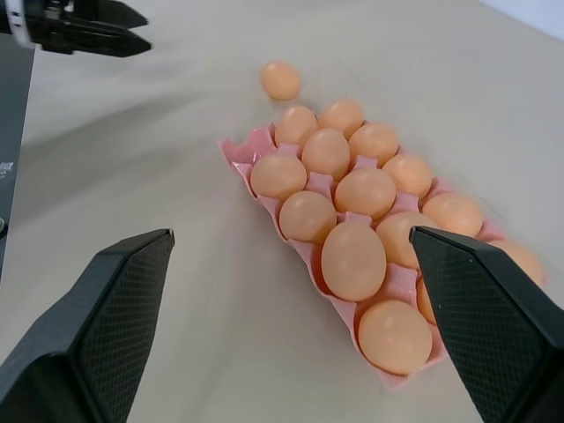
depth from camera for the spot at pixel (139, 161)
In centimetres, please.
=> 33
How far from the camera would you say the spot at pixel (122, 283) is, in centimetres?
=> 7
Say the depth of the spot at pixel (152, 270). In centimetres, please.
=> 8
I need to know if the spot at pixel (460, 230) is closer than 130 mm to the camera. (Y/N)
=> N
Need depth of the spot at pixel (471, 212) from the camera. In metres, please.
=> 0.24
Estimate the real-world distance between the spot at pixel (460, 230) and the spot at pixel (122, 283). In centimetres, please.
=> 23
